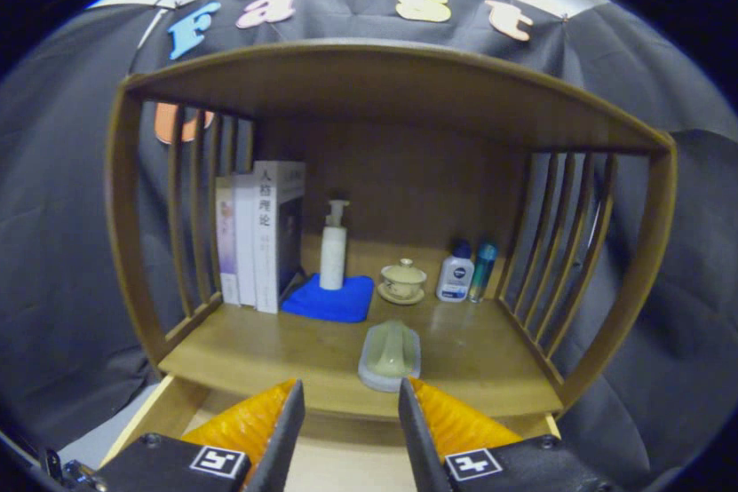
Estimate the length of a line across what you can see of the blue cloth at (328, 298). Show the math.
Physical size ≈ 13.6 cm
Edge pixels: (290, 297), (371, 300)
Apparent size = √((371 - 290)² + (300 - 297)²) = 81 px
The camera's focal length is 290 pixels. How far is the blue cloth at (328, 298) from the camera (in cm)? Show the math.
Depth = focal length × physical size / apparent size = 290 × 13.6 / 81 = 48.7 cm
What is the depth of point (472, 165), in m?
0.472
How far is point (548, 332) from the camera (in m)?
0.375
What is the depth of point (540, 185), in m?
0.416
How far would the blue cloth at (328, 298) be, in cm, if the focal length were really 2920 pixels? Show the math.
Depth = focal length × physical size / apparent size = 2920 × 13.6 / 81 = 490.3 cm
